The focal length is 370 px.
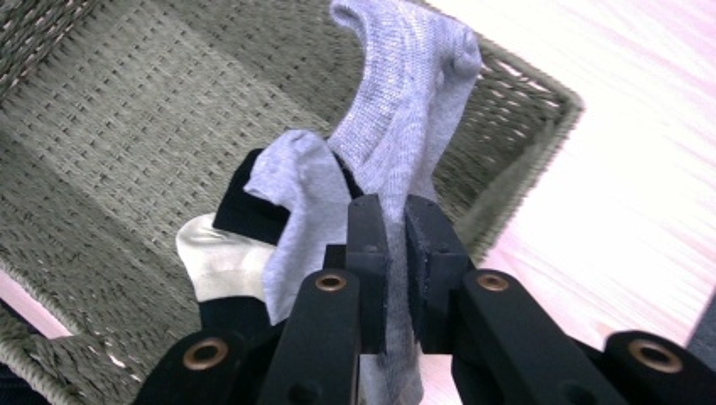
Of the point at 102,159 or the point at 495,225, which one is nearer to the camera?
the point at 495,225

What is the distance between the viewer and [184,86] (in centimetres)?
31.2

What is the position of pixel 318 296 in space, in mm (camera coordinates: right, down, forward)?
(-7, 17, 68)

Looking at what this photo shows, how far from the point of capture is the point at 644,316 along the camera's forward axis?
10.67 inches

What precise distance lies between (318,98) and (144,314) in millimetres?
218

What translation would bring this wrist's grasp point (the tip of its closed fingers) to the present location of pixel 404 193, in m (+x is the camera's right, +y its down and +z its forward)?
(0.006, -0.009, 0.002)

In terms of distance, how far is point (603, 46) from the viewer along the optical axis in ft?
1.016

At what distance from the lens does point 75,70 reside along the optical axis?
1.040 feet

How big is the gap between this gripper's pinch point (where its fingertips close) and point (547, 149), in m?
0.108

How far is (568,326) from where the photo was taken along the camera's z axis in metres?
0.272

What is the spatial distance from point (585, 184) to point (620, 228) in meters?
0.042

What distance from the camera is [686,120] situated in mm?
296

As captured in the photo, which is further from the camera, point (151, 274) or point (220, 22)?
point (220, 22)

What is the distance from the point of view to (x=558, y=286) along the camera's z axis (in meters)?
0.277

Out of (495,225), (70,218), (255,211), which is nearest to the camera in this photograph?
(495,225)

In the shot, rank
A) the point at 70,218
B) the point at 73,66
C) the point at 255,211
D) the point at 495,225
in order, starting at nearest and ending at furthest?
the point at 495,225, the point at 255,211, the point at 70,218, the point at 73,66

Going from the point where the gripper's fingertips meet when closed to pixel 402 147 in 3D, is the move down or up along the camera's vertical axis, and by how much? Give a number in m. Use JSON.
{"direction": "up", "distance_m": 0.024}

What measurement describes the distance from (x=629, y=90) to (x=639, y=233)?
11.9 centimetres

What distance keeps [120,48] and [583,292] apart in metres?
0.432

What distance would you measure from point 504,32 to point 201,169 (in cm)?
28.1

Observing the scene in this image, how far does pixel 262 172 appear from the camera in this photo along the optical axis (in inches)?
9.79

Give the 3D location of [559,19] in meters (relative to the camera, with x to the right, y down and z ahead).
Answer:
(0.175, -0.158, 0.315)

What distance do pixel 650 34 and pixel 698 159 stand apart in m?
0.113

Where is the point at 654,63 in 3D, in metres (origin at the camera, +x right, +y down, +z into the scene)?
(0.249, -0.117, 0.306)

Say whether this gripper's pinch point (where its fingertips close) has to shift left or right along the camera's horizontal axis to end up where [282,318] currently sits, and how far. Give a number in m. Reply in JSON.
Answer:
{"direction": "left", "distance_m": 0.055}

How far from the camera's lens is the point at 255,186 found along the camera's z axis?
0.247 metres

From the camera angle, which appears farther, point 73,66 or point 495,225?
point 73,66
